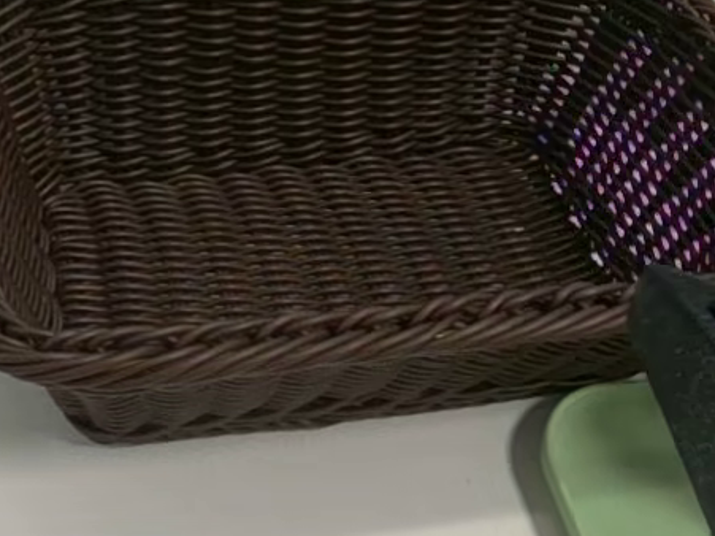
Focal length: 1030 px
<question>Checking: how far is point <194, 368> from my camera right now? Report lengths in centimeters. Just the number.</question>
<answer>27.9</answer>
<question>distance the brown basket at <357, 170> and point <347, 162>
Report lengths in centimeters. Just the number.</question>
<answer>0.7</answer>
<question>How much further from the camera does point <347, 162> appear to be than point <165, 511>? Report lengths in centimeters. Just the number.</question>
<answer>12.4</answer>
